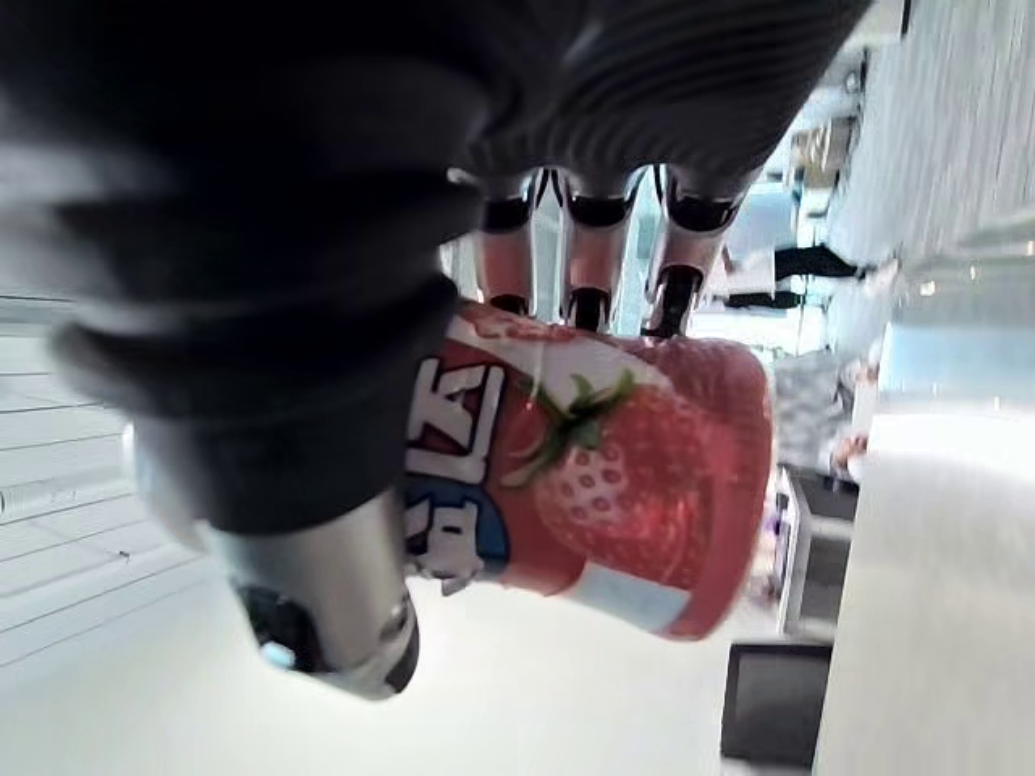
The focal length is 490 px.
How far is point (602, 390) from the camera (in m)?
0.094
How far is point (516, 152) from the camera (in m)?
0.085
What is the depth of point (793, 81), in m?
0.068
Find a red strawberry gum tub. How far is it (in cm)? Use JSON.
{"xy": [587, 468], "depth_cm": 9.1}
